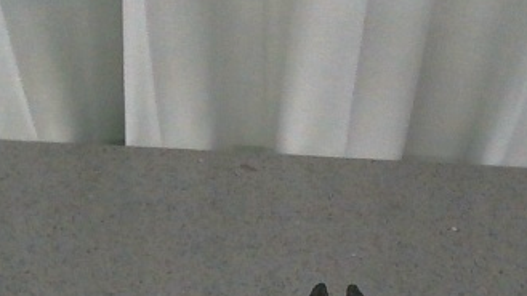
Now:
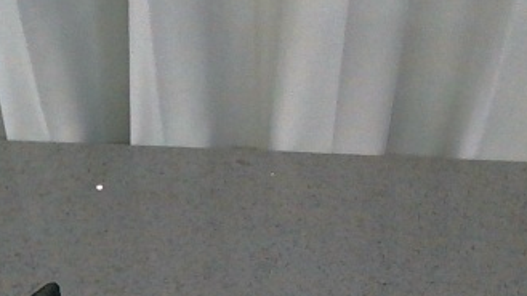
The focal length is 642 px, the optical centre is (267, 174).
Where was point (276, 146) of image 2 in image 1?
[284, 149]
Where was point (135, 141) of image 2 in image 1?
[130, 142]
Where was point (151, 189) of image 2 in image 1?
[146, 199]
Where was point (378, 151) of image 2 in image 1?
[396, 155]
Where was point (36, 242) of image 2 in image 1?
[18, 261]
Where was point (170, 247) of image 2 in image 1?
[167, 268]
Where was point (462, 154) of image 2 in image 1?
[487, 160]
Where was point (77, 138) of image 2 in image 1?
[67, 138]
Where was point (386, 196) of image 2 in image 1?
[404, 208]
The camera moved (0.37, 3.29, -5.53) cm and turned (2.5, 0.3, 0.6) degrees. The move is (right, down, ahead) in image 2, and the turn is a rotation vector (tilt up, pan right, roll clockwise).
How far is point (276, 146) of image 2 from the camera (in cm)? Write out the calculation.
In image 1: (284, 149)
Lens distortion: small
Without the rotation = (284, 149) rotated by (-2.5, -0.3, -0.6) degrees = (281, 177)
Shift in y = 177 - 146 = 31 px
Pixels from centre = 177 - 174 = 3 px
Depth = (focal length * move down - pixels from centre * move ahead) / shift = (642 * 3.29 - 3 * (-5.53)) / 31 = (2112.18 - (-16.59)) / 31 = 2128.77 / 31 = 68.7 cm
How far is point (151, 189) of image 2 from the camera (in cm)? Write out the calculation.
In image 1: (146, 199)
Lens distortion: small
Without the rotation = (146, 199) rotated by (-2.5, -0.3, -0.6) degrees = (143, 228)
Shift in y = 228 - 189 = 39 px
Pixels from centre = 228 - 174 = 54 px
Depth = (focal length * move down - pixels from centre * move ahead) / shift = (642 * 3.29 - 54 * (-5.53)) / 39 = (2112.18 - (-298.62)) / 39 = 2410.8 / 39 = 61.8 cm
